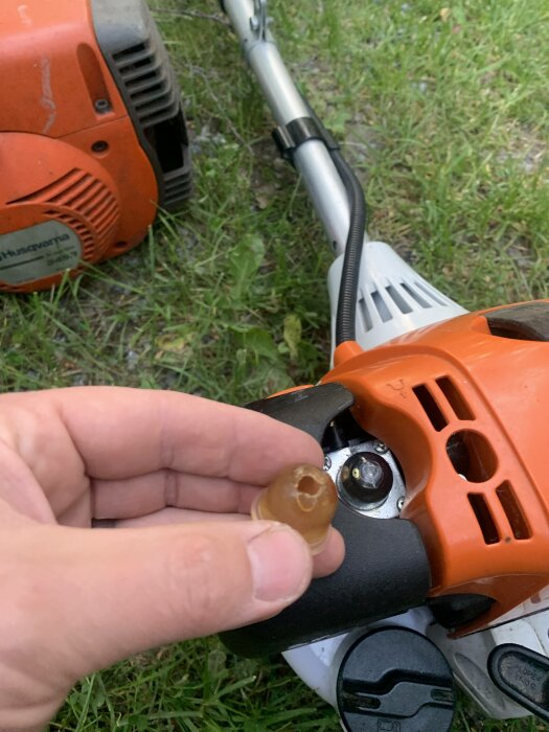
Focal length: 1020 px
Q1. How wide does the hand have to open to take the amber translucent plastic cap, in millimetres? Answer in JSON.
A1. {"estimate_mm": 21}

